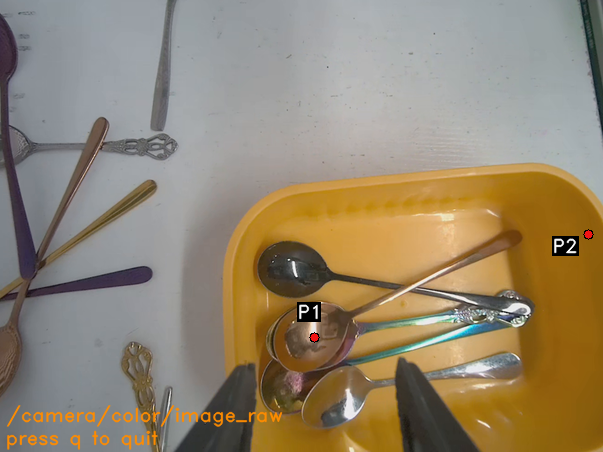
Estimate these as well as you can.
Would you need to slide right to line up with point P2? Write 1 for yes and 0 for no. 1
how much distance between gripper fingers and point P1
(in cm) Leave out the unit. 12.1
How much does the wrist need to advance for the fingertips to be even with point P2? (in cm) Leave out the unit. 11.2
